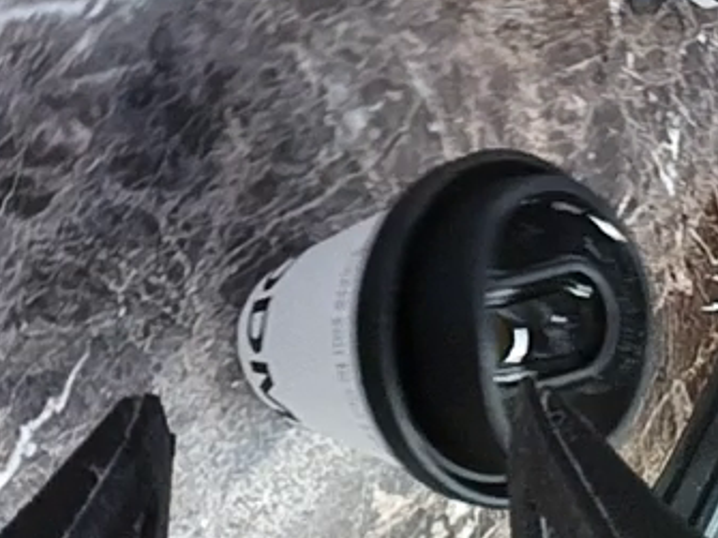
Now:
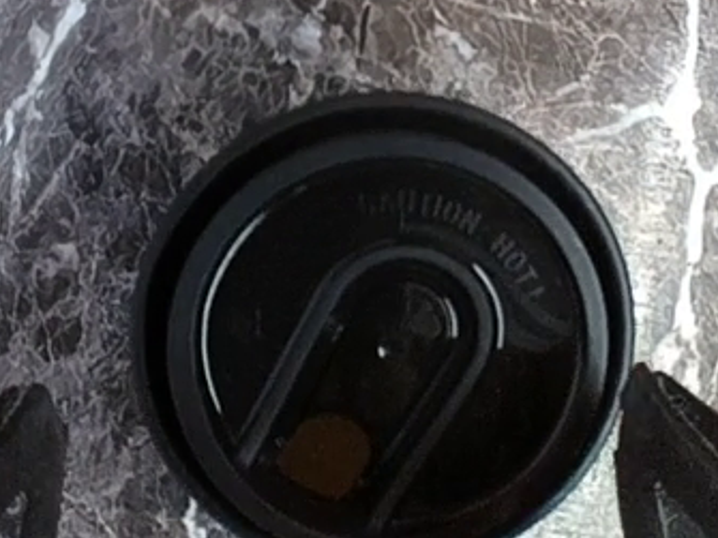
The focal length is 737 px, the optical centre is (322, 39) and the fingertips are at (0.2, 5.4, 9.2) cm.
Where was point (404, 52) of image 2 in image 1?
[407, 179]
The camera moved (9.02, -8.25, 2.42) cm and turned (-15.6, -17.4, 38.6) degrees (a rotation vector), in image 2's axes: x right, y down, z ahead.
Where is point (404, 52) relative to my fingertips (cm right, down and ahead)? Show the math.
In image 1: (407, 179)
Lens distortion: small
With the camera's turn undone = (407, 179) rotated by (15.6, 17.4, -38.6) degrees = (642, -176)
Disparity in x = 642 - 404 = 238 px
Pixels from centre = 642 - 322 = 320 px
Depth = (focal length * move right - pixels from centre * move ahead) / disparity = (737 * 9.02 - 320 * 2.42) / 238 = (6647.74 - 774.4) / 238 = 5873.34 / 238 = 24.7 cm
Right of the camera = (x - centre x) * depth / focal length = (404 - 322) * 24.7 / 737 = 2.7 cm
Down from the camera = (y - centre y) * depth / focal length = (52 - 39) * 24.7 / 737 = 0.4 cm
From the fingertips = (right, down, depth) - fingertips = (2.7, 0.4, 24.7) - (0.2, 5.4, 9.2) = (2.5, -5.0, 15.5) cm
Between the fingers? no
